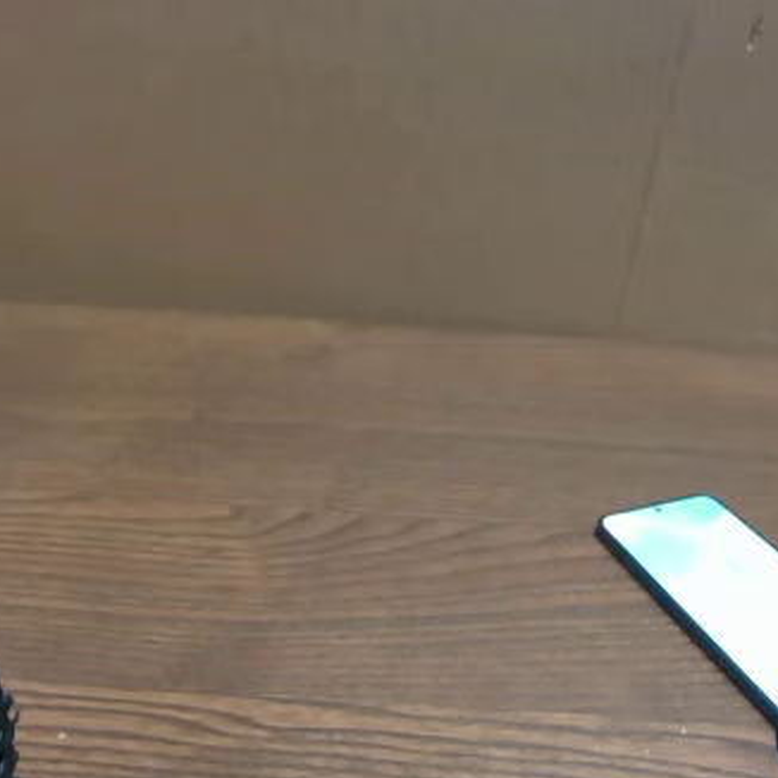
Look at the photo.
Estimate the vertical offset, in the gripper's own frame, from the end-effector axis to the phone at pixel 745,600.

Down 14.9 centimetres.

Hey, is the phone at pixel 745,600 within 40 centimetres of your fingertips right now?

Yes.

